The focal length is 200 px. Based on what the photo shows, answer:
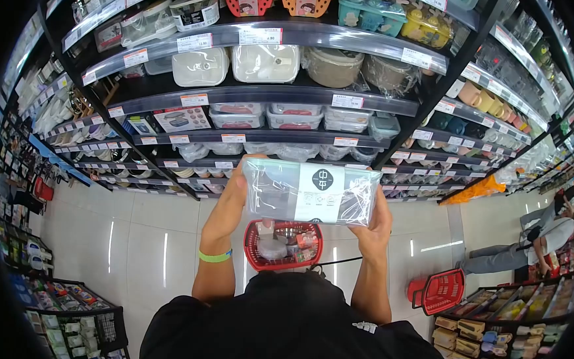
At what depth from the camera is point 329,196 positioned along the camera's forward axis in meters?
0.22

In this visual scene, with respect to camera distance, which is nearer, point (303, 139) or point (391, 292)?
point (303, 139)

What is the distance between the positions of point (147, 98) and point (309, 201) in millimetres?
689

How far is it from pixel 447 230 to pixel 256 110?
211.0 cm

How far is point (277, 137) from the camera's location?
2.557 feet

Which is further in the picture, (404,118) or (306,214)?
(404,118)

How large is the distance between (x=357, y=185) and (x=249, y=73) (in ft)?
1.49

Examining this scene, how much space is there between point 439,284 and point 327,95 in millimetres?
1918

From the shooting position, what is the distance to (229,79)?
0.52 metres

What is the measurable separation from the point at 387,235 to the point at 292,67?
464mm

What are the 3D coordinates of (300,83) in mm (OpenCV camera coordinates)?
(36, -274, 532)

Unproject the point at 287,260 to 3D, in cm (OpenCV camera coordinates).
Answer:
(-0.3, 52.6, 124.9)

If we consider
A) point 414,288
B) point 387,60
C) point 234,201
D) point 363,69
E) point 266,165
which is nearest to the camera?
point 266,165

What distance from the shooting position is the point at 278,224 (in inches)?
51.40

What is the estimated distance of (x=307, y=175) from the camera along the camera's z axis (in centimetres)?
21.6

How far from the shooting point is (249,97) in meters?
0.56

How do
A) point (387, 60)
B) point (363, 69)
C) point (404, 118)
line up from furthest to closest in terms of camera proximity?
point (404, 118)
point (363, 69)
point (387, 60)

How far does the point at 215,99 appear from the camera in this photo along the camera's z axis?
554 mm

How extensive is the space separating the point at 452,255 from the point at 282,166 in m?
2.22

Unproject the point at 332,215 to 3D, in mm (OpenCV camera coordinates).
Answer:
(53, 42, 228)

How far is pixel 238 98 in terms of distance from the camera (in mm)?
568

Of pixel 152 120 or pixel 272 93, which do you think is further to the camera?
pixel 152 120

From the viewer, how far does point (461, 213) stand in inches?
60.16
